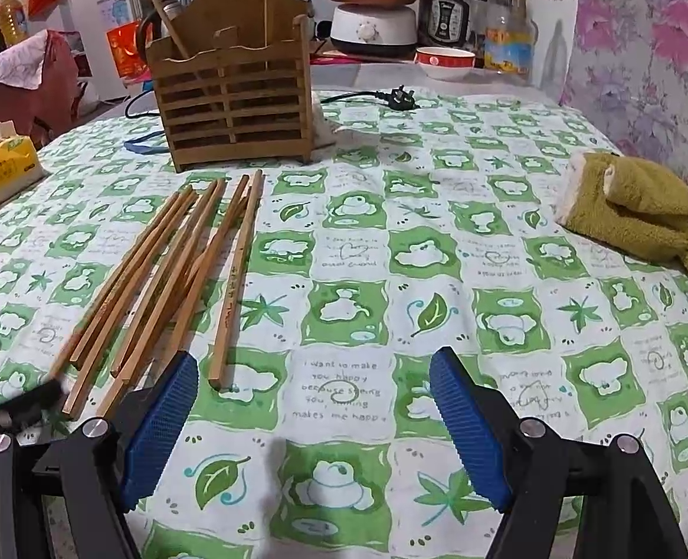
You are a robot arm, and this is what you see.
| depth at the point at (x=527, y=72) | 606 millimeters |
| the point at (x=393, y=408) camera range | 149 millimeters |
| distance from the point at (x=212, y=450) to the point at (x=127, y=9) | 2653 millimeters |
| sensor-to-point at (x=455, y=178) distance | 294 millimeters |
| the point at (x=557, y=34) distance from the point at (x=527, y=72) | 175 millimeters |
